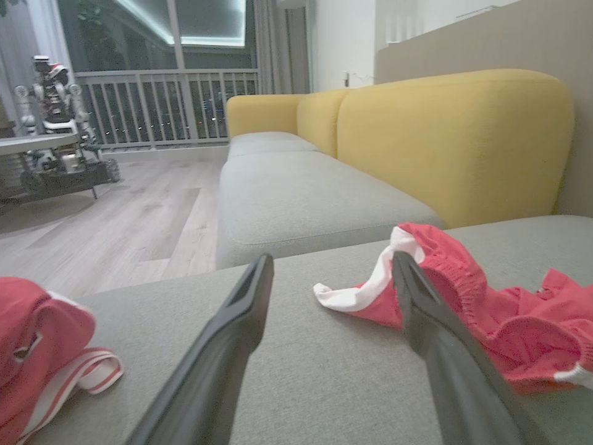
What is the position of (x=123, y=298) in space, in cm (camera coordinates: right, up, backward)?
(-22.9, -10.1, -42.7)

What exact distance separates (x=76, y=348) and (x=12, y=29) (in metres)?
4.013

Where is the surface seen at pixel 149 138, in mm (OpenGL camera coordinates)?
(-1729, 989, -3713)

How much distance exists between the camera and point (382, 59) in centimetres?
171.7

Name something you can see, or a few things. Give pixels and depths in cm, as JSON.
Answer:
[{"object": "garment", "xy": [509, 322], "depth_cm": 21.2}]

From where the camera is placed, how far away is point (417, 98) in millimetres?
888

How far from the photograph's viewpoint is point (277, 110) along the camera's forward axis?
2731 mm

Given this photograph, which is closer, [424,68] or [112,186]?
[424,68]

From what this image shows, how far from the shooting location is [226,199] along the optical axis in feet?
3.109

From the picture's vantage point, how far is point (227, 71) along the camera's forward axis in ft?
11.682

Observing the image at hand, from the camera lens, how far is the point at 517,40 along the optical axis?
2.671 feet

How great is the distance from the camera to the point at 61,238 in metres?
1.636

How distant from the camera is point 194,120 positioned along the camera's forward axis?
3.721m

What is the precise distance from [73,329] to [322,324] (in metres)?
0.218

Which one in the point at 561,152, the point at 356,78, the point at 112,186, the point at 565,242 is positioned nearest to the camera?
the point at 565,242

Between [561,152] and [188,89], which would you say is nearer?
[561,152]

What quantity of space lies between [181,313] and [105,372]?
105 mm

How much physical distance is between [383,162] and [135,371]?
99.9 cm
